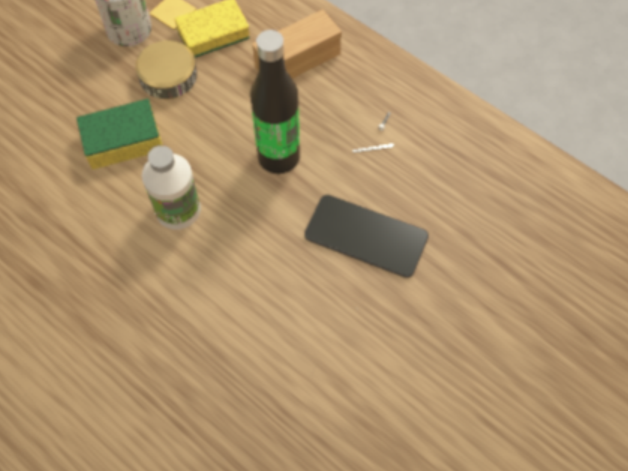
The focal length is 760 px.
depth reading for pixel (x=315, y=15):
111.6 centimetres
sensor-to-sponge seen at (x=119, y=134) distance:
103.3 centimetres
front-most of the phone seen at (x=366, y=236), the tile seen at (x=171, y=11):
the phone
